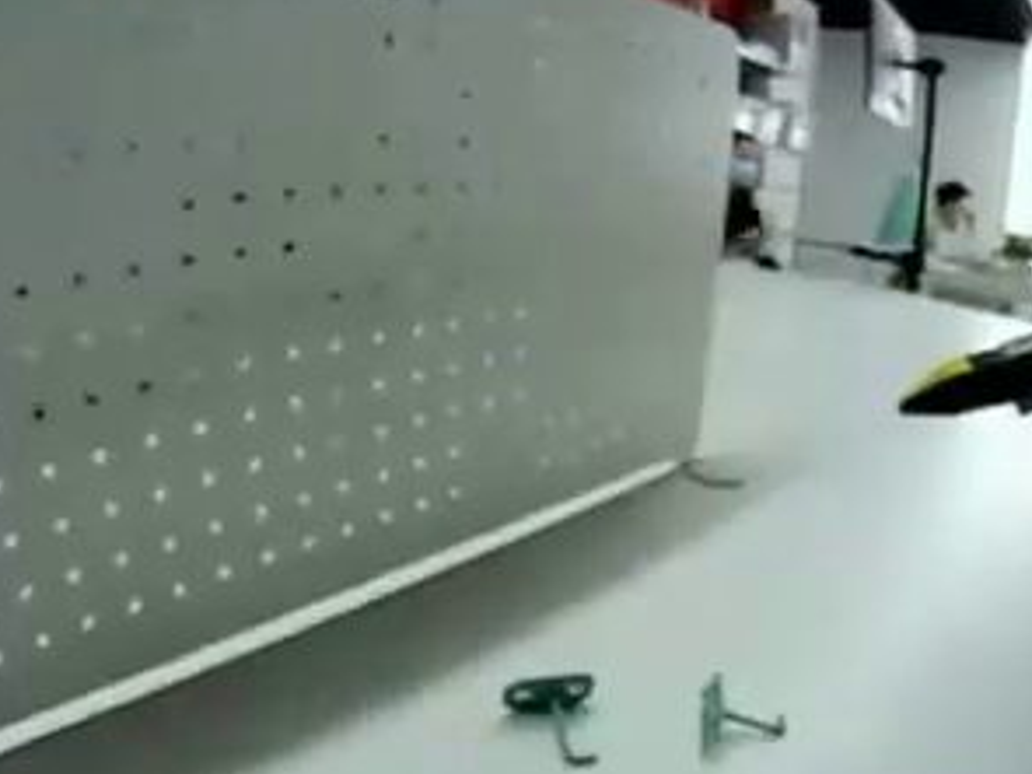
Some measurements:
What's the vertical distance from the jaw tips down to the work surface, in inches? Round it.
6in
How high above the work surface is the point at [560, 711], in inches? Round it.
0in
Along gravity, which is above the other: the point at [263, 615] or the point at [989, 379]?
the point at [989, 379]
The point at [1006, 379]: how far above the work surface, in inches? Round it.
6in
